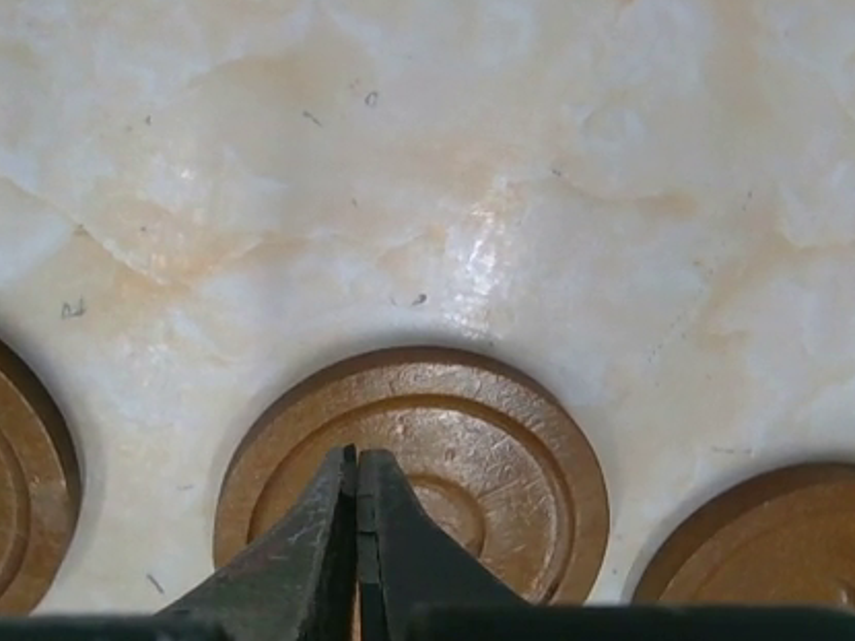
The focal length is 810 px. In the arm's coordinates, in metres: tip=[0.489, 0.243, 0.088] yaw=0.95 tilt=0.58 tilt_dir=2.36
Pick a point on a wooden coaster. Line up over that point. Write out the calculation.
Wooden coaster: at (816, 532)
Going straight down, the gripper lands at: (335, 347)
Gap right in the picture ≈ 0.142 m
Gap up in the picture ≈ -0.059 m
Picture right, in the arm's axes = (cos(yaw), sin(yaw)) = (cos(0.95), sin(0.95)) = (0.582, 0.813)
Picture up, in the arm's axes = (-sin(yaw), cos(yaw)) = (-0.813, 0.582)
Move = gap right · picture right + gap up · picture up = 0.142 · (0.582, 0.813) + (-0.059) · (-0.813, 0.582) = (0.131, 0.081) m
New position = tip + move = (0.489, 0.243) + (0.131, 0.081) = (0.620, 0.324) m
Distance to move = √(0.131² + 0.081²) = 0.154 m
Already lined up (within 0.02 m)? 0.154 ≥ 0.02, so no
